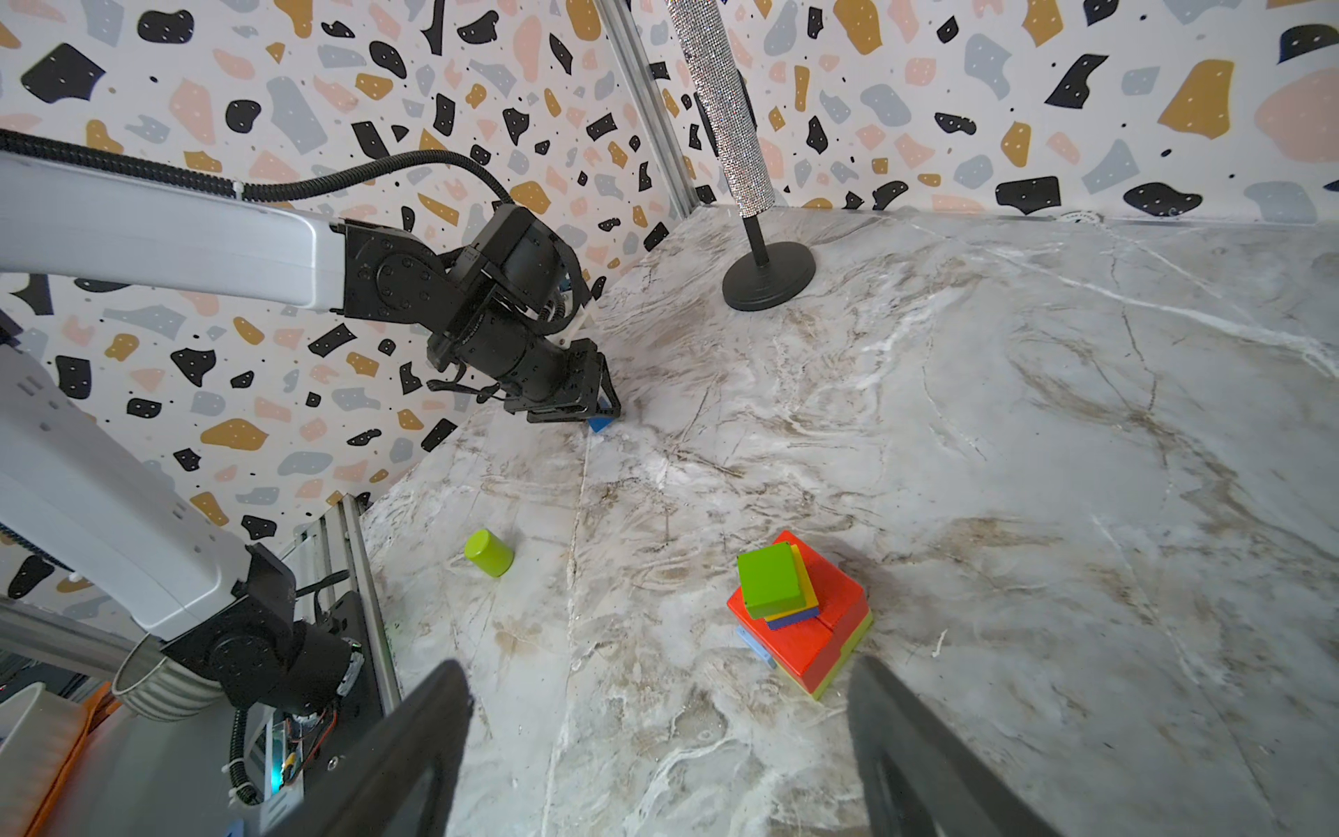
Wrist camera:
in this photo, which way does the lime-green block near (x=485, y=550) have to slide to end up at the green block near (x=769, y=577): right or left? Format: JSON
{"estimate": "right"}
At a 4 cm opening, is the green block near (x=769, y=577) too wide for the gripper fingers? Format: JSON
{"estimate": false}
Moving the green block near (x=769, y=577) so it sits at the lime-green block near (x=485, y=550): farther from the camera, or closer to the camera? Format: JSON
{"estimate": "farther"}
